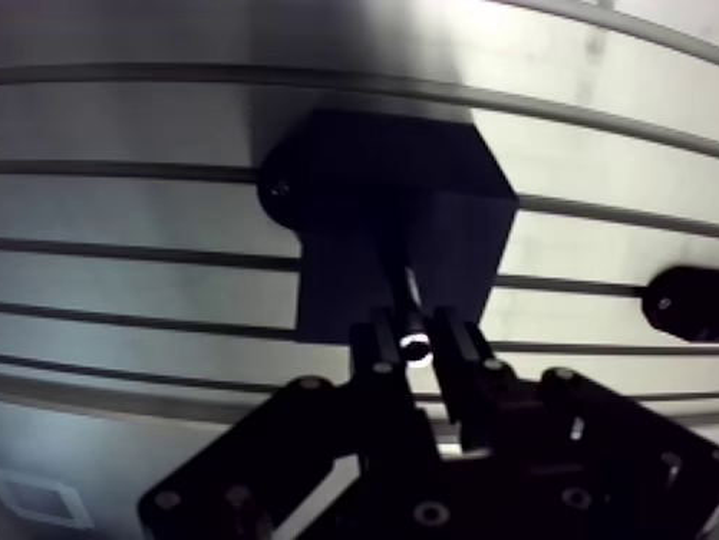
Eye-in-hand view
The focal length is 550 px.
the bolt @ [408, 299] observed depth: 7.3 inches
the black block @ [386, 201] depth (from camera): 7.4 inches
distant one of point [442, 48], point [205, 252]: point [205, 252]
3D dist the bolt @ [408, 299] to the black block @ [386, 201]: 1.3 inches
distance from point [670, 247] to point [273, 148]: 9.2 inches
